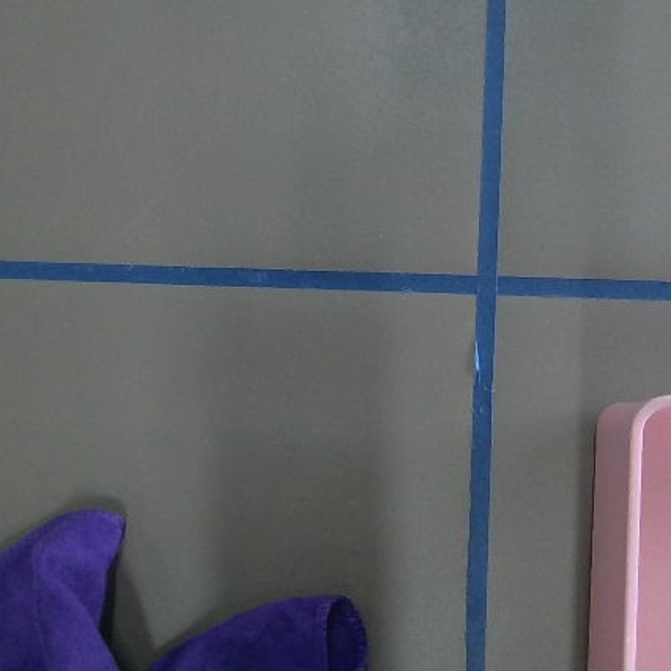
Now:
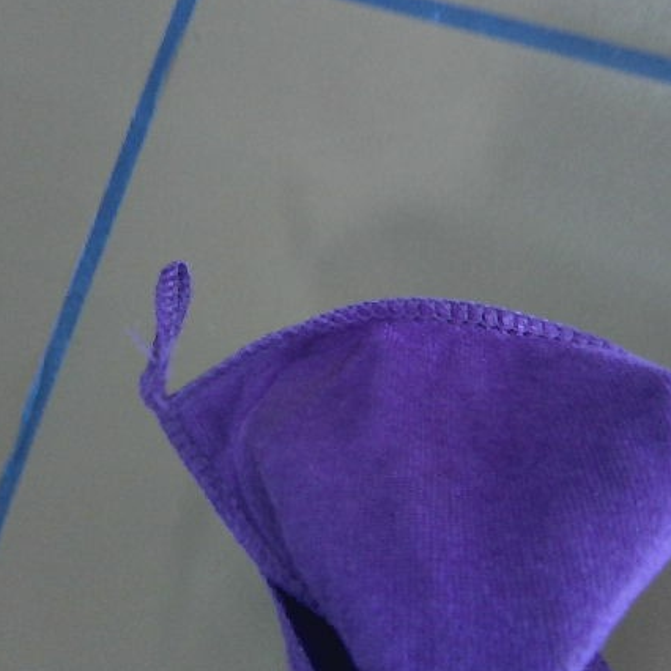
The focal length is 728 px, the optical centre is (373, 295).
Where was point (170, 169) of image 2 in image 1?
out of view
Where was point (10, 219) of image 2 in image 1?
out of view
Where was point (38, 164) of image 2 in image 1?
out of view
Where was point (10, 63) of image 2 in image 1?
out of view
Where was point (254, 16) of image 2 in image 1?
out of view
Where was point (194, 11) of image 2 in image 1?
out of view
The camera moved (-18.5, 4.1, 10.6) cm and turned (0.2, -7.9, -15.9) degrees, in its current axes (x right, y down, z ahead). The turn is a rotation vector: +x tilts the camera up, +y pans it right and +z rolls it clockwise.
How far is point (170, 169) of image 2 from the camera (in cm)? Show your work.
Same point in image 1: out of view, so can't triangulate
Depth by eye ≈ 34.2 cm
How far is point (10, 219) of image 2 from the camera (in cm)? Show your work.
Same point in image 1: out of view, so can't triangulate
Depth by eye ≈ 35.5 cm
